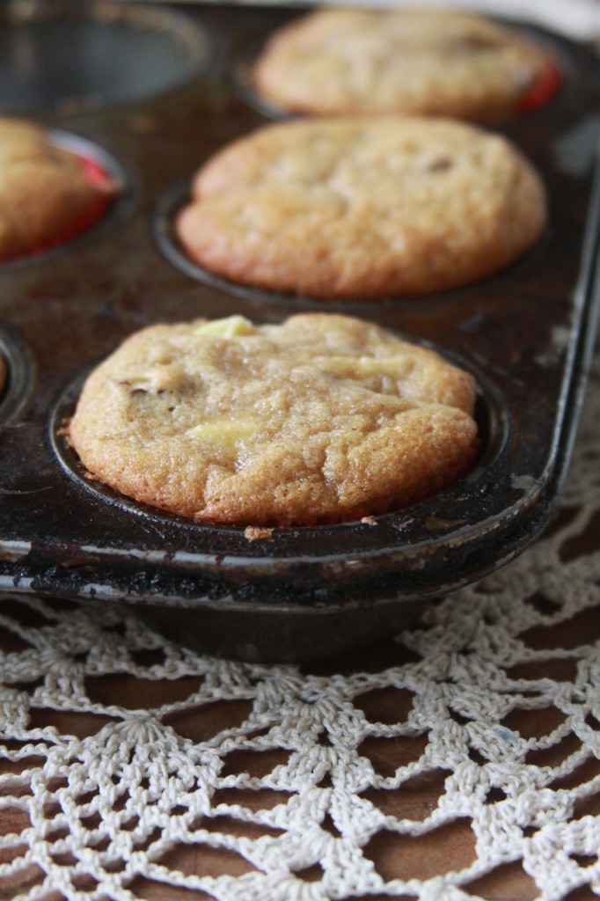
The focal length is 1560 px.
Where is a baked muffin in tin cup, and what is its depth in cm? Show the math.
Position in the image: (274, 421)
Edge pixels: (54, 424), (505, 417)
Size in pixels = sqrt((505 - 54)^2 + (424 - 417)^2) = 451 px
Actual size: about 7.1 cm
Distance from the camera = focal length * actual size / size in pixels = 1560 * 7.1 / 451 = 24.6 cm
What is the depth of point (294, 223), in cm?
29.5
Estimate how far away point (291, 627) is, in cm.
23.6
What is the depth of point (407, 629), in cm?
25.0
